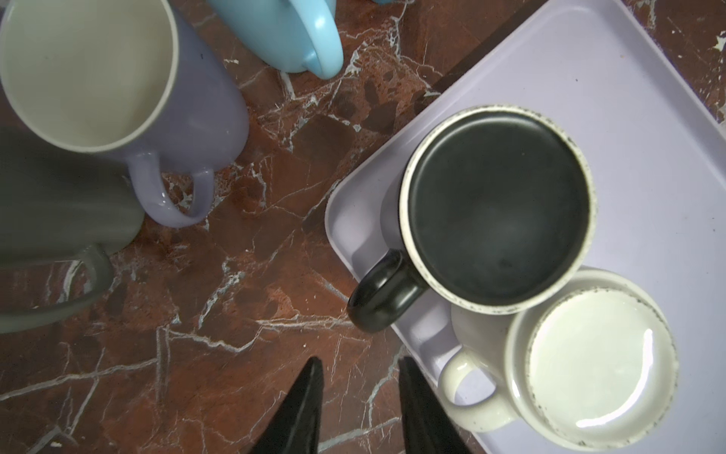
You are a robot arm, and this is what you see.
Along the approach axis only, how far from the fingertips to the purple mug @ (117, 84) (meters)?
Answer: 0.128 meters
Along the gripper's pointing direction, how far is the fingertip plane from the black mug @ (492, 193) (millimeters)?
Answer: 36 millimeters
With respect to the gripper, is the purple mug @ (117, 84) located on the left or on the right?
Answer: left
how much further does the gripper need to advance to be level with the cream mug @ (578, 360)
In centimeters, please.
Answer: 1.7 centimeters
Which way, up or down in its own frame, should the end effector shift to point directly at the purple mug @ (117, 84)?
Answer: up
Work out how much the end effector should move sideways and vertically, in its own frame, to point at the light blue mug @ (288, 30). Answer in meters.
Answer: left by 0.039 meters, up by 0.115 meters
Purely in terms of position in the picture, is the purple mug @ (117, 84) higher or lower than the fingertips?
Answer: higher
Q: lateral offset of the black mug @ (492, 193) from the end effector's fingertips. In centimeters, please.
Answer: right by 5.5 centimeters
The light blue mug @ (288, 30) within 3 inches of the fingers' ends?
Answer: nope
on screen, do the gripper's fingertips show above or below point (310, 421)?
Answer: above
